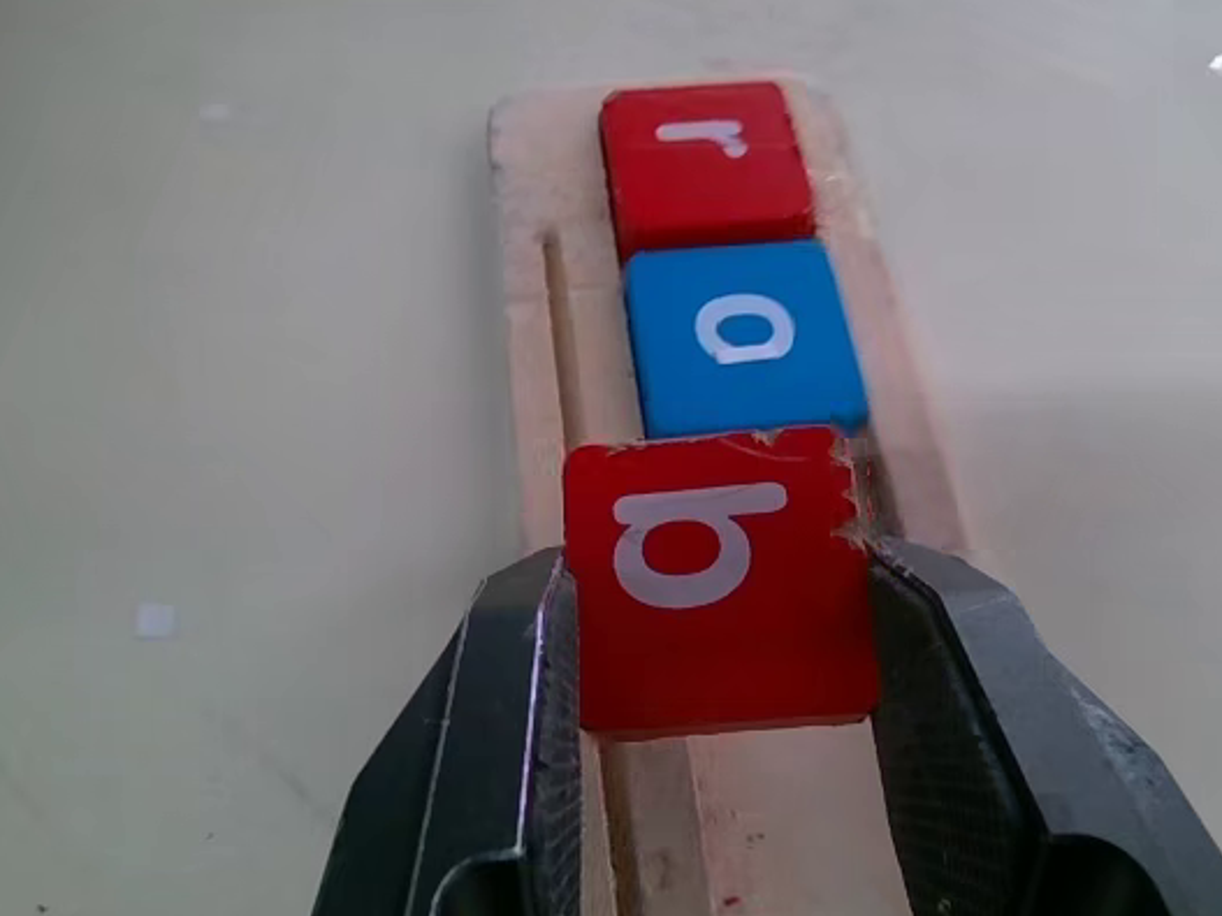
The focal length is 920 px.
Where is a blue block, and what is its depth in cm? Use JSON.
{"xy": [740, 337], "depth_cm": 13.7}
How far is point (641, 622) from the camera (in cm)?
9.5
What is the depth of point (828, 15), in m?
0.18
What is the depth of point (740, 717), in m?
0.09
